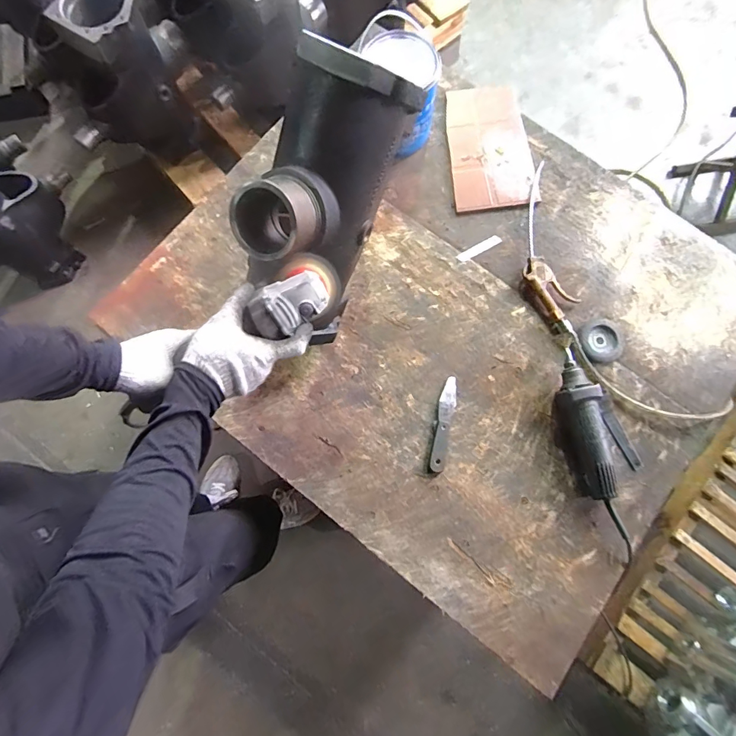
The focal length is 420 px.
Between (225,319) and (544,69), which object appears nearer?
(225,319)

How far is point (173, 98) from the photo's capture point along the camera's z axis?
1256mm

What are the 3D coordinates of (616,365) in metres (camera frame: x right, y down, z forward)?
(0.508, -0.005, 0.862)

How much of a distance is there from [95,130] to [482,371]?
1.223 meters

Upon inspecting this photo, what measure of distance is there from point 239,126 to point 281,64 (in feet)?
0.976

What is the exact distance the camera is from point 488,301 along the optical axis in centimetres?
87.3

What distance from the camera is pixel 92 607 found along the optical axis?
30.9 cm

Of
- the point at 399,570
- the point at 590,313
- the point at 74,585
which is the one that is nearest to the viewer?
the point at 74,585

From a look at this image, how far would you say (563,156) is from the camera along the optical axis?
0.937m

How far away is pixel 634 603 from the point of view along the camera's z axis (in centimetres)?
117.2

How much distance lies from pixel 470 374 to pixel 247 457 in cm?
78.2

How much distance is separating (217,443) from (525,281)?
100.0cm

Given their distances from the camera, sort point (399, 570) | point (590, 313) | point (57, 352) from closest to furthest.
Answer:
point (57, 352) → point (399, 570) → point (590, 313)

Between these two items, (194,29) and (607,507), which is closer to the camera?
(607,507)

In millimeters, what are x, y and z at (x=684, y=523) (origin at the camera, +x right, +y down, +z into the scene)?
(927, 455, 1232)

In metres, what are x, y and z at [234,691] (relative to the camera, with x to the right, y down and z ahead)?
(-0.357, 0.869, 1.130)

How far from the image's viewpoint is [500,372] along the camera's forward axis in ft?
2.770

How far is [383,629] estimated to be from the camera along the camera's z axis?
1.111 meters

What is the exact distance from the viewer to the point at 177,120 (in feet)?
4.362

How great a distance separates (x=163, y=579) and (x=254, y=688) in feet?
3.370

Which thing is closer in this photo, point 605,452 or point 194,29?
point 605,452

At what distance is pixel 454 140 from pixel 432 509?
2.604 ft

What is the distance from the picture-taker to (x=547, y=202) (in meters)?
0.918
